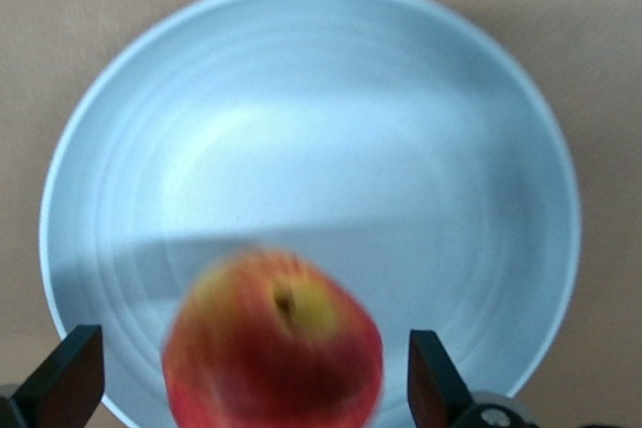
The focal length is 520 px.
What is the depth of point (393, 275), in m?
0.217
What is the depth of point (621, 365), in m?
0.237
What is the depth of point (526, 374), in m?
0.205
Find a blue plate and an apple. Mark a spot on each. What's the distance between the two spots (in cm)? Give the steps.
Blue plate: pixel (312, 77), depth: about 19.7 cm
Apple: pixel (272, 362), depth: about 16.1 cm
Gap across the image: about 9.5 cm
Depth gap = 19.7 - 16.1 = 3.6 cm
Total distance = sqrt(gap across the image^2 + depth gap^2) = sqrt(9.5^2 + 3.6^2) = 10.2 cm
